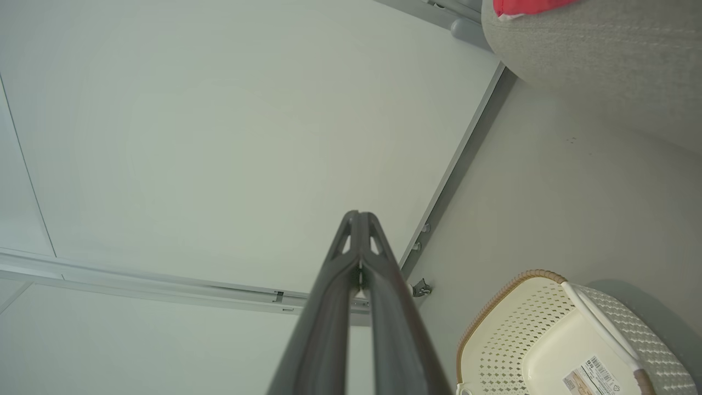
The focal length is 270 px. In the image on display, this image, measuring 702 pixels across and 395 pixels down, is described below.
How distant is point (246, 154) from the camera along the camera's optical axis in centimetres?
74.0

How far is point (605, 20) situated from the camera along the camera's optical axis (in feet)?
0.585

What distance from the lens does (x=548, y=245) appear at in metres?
0.531

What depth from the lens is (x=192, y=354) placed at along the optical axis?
31.38 inches

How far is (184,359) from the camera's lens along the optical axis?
0.796m

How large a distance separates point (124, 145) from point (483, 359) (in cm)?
97.7

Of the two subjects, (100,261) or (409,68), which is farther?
(100,261)

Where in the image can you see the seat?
(598, 66)

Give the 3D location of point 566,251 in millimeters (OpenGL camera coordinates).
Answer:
(406, -101, -493)

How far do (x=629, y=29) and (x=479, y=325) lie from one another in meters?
0.460

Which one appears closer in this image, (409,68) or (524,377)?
(524,377)

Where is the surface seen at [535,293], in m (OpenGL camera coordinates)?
(0.293, -0.152, -0.418)

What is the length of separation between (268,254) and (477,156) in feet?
2.449

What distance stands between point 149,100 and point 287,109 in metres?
0.334

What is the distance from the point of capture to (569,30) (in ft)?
0.696

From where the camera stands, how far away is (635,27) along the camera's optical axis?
16.0cm

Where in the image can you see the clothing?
(526,5)

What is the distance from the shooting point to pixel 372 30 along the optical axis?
2.011 feet
